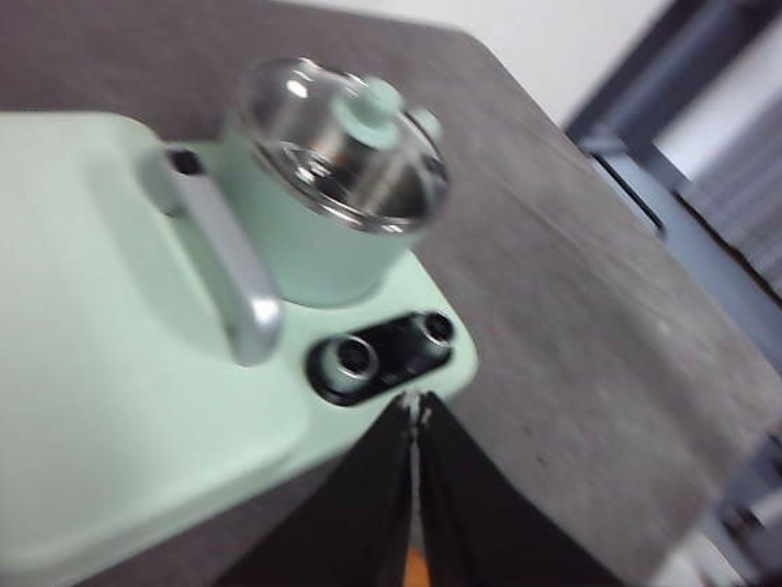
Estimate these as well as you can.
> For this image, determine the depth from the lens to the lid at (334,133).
43.0 cm.
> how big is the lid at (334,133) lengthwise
around 15.5 cm
